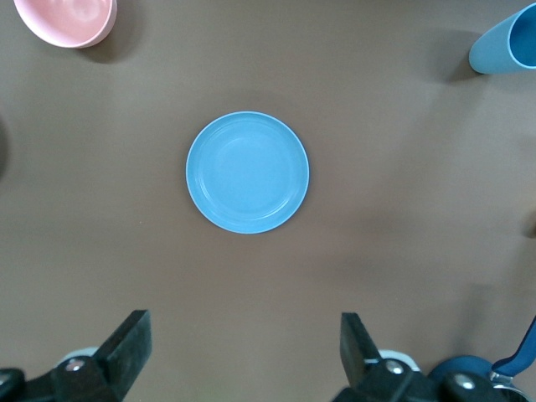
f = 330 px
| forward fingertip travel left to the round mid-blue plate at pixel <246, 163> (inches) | 15.2 |
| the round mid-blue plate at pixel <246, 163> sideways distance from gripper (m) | left 0.024 |
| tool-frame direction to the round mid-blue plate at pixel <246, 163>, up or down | up |
